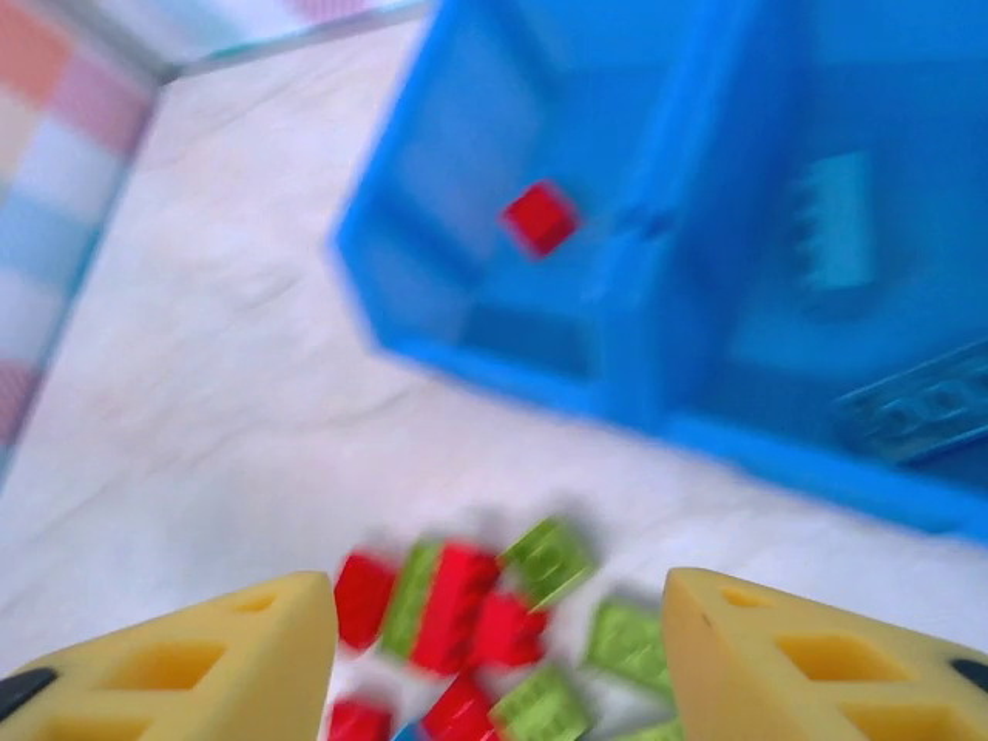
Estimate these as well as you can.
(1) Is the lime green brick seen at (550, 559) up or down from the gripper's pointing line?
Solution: down
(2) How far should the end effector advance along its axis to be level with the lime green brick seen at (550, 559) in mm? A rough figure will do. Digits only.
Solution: 152
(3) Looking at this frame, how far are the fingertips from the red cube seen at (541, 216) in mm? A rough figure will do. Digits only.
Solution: 287
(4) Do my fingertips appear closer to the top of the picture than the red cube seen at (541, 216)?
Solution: no
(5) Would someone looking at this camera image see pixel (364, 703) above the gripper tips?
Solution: no
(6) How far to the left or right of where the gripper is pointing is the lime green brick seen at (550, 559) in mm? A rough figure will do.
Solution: right 28
